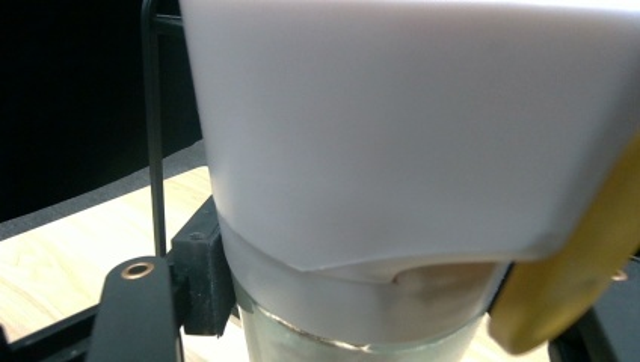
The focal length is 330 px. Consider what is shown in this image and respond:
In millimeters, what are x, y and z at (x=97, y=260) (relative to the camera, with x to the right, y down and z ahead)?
(-263, 94, 386)

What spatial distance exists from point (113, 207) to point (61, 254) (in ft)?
0.342

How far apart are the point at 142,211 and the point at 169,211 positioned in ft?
0.127

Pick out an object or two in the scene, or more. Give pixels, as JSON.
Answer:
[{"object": "jar", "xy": [363, 317]}]

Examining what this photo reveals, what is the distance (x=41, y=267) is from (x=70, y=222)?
0.085 m

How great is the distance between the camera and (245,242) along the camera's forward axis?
2.53 inches

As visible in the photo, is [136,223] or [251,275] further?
[136,223]

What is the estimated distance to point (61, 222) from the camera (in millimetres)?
430

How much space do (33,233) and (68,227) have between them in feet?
0.113

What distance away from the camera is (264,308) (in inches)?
2.81

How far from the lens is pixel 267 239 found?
60 millimetres

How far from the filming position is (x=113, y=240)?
41.8 cm

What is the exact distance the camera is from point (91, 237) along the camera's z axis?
415 mm

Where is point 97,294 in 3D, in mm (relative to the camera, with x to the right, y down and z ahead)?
(-235, 121, 345)

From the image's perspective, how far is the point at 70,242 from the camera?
1.319 ft

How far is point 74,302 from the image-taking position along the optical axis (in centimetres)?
33.2
